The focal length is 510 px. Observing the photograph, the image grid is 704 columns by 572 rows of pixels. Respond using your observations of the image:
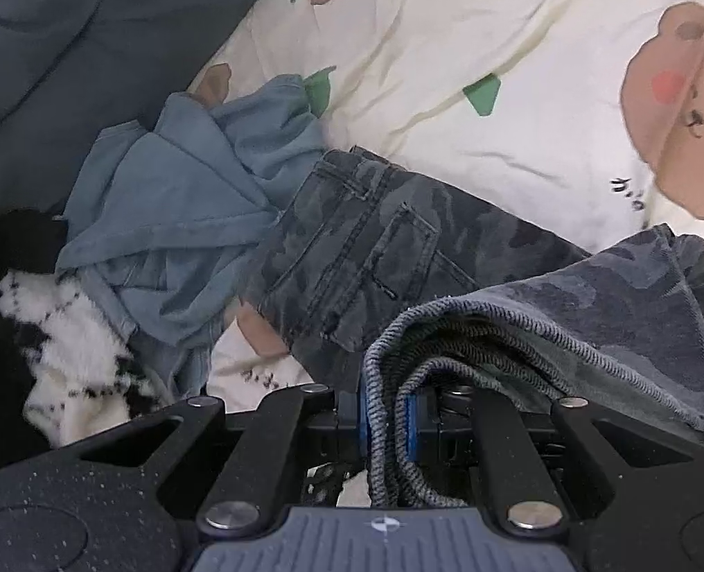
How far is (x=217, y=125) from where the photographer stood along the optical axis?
23.10 inches

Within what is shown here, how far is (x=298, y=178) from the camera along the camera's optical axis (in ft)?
1.880

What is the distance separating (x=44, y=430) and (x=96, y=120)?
425 mm

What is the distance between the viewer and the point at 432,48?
0.529 m

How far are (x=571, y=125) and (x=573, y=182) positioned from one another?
0.059m

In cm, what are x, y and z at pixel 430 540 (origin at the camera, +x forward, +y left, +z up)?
(5.7, -0.9, -3.1)

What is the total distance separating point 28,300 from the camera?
1.945 feet

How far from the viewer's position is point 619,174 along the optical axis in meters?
0.413

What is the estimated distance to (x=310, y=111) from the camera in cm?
57.7

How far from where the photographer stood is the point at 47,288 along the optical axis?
0.617 meters

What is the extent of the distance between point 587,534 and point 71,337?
665 mm

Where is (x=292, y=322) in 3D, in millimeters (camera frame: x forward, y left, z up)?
(500, 59, -36)

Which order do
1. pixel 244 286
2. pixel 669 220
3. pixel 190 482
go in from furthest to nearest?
pixel 244 286 > pixel 669 220 > pixel 190 482

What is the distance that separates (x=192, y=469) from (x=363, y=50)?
0.576 meters

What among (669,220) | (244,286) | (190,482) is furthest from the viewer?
(244,286)

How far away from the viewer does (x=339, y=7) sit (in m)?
0.590

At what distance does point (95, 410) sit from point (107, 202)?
0.898 ft

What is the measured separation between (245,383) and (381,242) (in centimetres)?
22.2

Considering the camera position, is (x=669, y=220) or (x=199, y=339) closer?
(x=669, y=220)

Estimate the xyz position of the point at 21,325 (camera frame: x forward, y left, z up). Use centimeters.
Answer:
(56.7, 43.1, -5.9)

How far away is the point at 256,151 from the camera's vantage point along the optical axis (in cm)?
58.1

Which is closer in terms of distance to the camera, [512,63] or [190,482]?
[190,482]

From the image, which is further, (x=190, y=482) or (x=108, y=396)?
(x=108, y=396)
